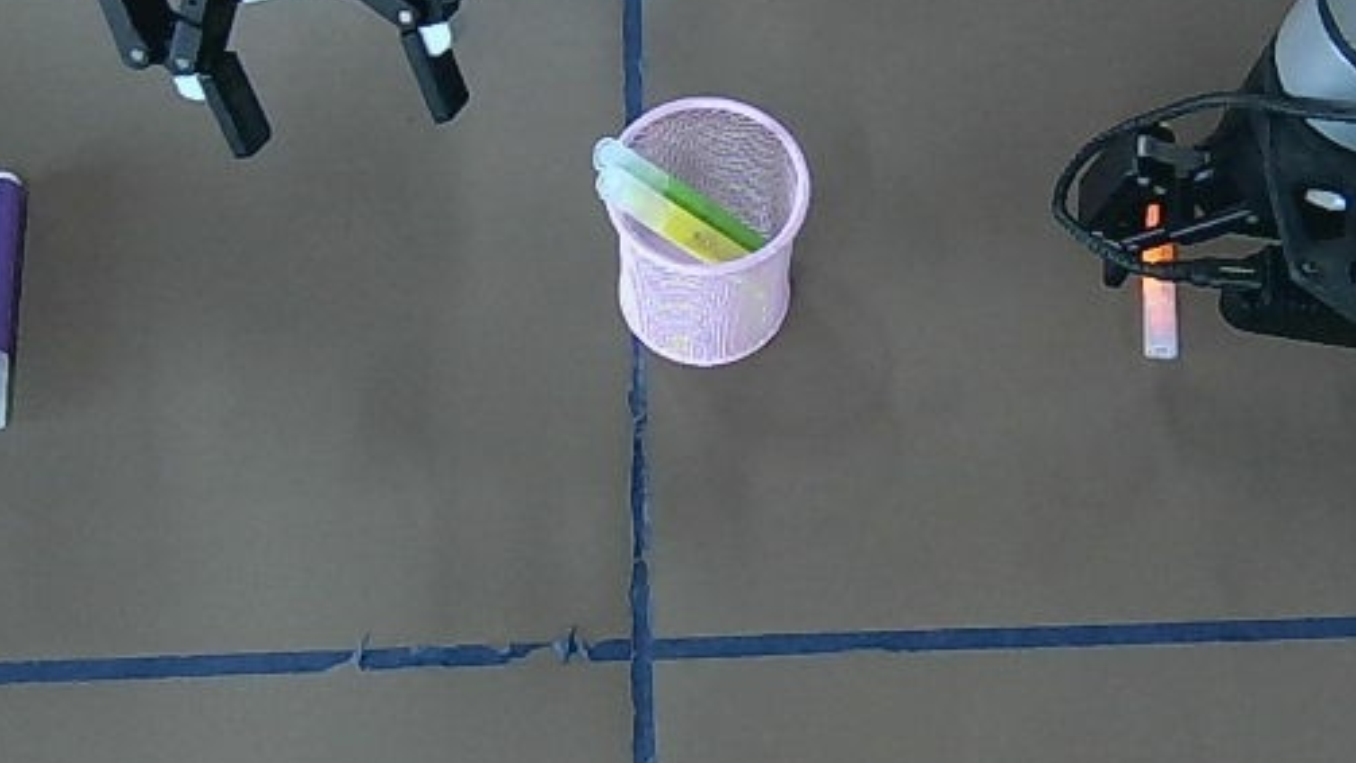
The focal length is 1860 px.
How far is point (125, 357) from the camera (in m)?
0.882
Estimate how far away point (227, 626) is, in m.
0.837
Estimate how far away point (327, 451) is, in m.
0.870
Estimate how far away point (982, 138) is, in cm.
95.8
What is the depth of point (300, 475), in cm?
86.1
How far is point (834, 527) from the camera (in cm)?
86.3
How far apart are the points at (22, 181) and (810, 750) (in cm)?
47.1
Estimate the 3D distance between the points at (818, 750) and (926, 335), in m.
0.215
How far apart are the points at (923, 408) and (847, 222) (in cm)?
10.7
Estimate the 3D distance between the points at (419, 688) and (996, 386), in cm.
30.5
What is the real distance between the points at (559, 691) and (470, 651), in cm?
4.5
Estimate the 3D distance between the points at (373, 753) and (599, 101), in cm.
35.0
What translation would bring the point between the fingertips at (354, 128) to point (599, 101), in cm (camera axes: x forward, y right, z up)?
22.0, 7.6, 4.9
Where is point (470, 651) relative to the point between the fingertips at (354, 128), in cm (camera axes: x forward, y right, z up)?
10.2, 2.9, -21.8
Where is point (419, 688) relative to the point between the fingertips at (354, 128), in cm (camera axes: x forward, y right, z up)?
9.0, 0.8, -23.3
